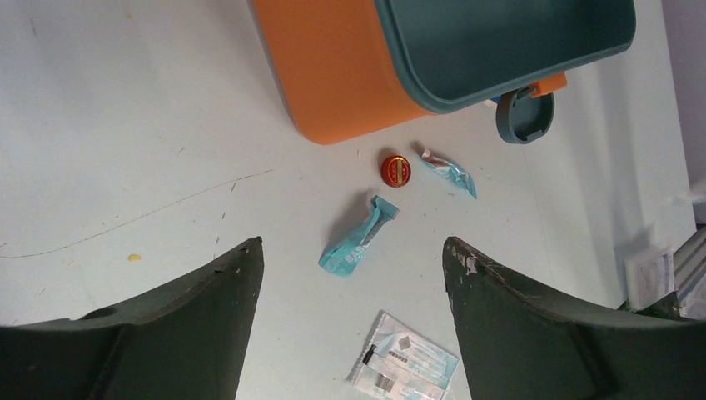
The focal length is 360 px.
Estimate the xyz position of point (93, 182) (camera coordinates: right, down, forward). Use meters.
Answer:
(-0.144, -0.010, 0.195)

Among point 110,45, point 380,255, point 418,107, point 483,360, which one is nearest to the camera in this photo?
point 483,360

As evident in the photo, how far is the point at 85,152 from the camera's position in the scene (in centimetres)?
19.3

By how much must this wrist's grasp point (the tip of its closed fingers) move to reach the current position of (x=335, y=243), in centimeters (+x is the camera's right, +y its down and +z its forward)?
(-1.3, 1.3, 12.0)

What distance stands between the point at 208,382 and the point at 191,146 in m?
0.162

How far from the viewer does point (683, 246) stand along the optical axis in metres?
0.603

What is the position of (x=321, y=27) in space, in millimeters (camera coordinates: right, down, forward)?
(-17, -85, 176)

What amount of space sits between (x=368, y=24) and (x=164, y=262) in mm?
174

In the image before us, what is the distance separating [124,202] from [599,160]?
527 mm

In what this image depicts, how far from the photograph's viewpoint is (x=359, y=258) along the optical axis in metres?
0.268

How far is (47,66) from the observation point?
0.609 feet

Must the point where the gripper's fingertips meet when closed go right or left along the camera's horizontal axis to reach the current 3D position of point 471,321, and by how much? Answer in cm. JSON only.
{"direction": "right", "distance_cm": 3.8}

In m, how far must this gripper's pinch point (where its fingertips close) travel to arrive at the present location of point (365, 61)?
0.081

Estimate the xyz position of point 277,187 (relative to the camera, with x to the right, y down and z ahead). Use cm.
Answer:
(-5.4, -0.9, 24.8)

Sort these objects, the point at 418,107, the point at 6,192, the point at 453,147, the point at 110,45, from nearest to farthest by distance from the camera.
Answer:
the point at 418,107, the point at 6,192, the point at 110,45, the point at 453,147

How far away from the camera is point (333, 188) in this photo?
26.9 cm

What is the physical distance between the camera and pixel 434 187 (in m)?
0.320

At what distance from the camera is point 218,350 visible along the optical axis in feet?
0.330

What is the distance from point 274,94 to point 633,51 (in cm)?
56.5

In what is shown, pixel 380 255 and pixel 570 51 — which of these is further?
pixel 380 255

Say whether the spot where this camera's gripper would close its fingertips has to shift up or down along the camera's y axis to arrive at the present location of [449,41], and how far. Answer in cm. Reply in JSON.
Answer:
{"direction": "up", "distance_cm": 10.3}

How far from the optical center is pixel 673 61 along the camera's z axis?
607 millimetres

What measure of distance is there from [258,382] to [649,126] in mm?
650

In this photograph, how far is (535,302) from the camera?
0.080 metres

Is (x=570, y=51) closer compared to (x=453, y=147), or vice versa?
(x=570, y=51)

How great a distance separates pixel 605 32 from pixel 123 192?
1.081 ft

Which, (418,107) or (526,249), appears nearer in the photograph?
(418,107)
